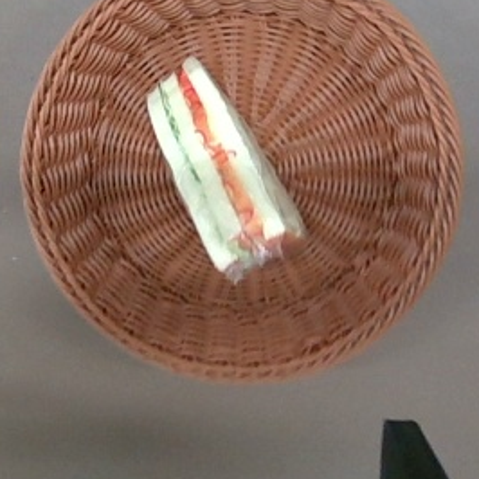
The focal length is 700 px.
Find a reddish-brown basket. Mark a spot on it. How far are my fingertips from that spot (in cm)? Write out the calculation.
Where the fingertips would meet: pixel (181, 429), depth: about 16.3 cm
Reddish-brown basket: pixel (85, 233), depth: about 50.7 cm
Ahead = object depth - fingertip depth = 50.7 - 16.3 = 34.4 cm
Right of the fingertips: about -9.5 cm
Down from the fingertips: about -3.2 cm
Straight-line distance = sqrt(ahead^2 + right^2 + down^2) = sqrt(34.4^2 + (-9.5)^2 + (-3.2)^2) = 35.8 cm
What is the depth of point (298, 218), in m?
0.44
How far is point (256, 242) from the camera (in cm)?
39.6
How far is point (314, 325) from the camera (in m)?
0.51
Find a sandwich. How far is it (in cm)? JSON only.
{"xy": [224, 170], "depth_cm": 41.9}
